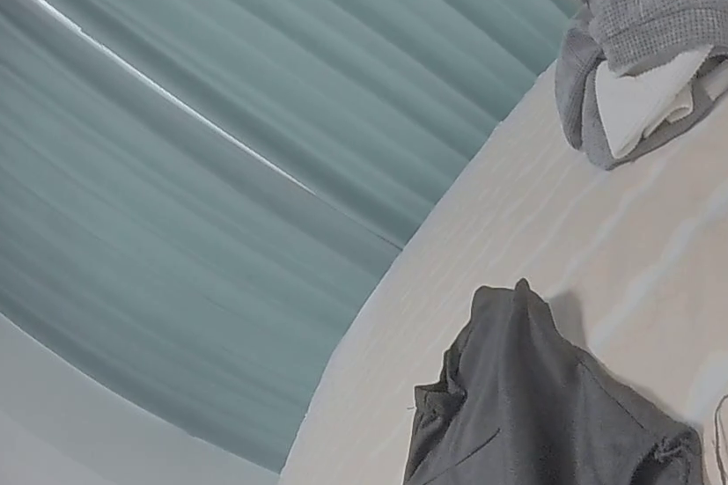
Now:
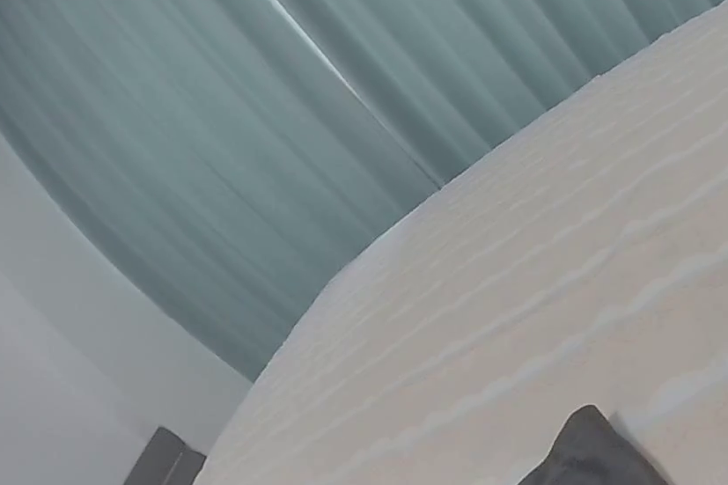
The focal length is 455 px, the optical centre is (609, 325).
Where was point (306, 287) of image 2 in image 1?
[314, 372]
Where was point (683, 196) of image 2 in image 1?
[528, 189]
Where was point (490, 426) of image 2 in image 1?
[443, 348]
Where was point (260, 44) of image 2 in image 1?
[218, 173]
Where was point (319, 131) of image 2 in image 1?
[289, 233]
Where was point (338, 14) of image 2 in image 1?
[278, 130]
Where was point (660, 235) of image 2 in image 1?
[516, 215]
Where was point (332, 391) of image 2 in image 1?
[354, 407]
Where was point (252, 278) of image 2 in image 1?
[263, 379]
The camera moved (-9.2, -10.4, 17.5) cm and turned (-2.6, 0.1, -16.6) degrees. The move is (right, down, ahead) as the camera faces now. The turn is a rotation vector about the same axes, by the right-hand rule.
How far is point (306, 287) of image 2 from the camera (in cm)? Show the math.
Same point in image 1: (314, 372)
Lens distortion: too large to triangulate
Depth by eye ≈ 164.6 cm
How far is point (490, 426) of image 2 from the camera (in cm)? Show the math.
Same point in image 1: (443, 348)
Lens distortion: small
Without the rotation = (443, 348) rotated by (2.6, -0.1, 16.6) degrees = (445, 279)
Disparity in y = 279 − 426 = -147 px
Pixels from centre = 279 − 325 = -46 px
Depth = (focal length × move down − pixels from centre × move ahead) / disparity = (455 × (-10.4) − (-46) × 17.5) / (-147) = (-4732 − (-805)) / (-147) = -3927 / (-147) = 26.7 cm
